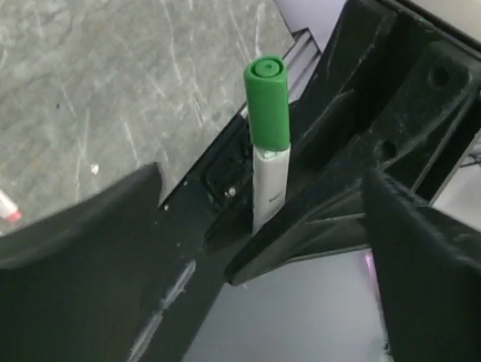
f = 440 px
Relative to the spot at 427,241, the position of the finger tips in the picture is higher.
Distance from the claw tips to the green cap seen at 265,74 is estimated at 4 cm.
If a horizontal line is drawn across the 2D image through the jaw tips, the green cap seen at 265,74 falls above it.
